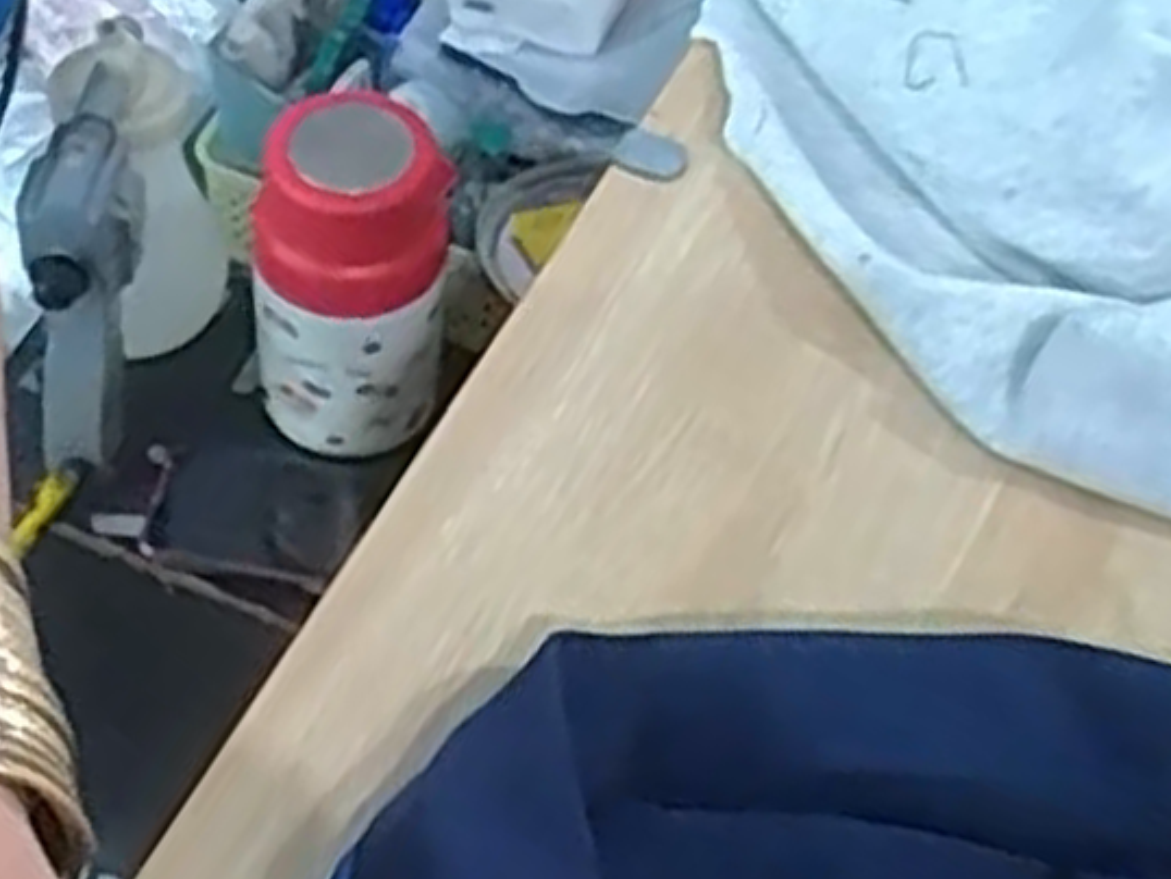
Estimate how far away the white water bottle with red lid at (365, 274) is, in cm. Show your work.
Opposite edges: (363, 90), (337, 459)
Physical size ≈ 19.0 cm
Size in pixels = √((363 − 337)² + (459 − 90)²) = 370 px
Focal length ≈ 1670 px
Distance = focal length × physical size / size in pixels = 1670 × 19.0 / 370 = 85.8 cm
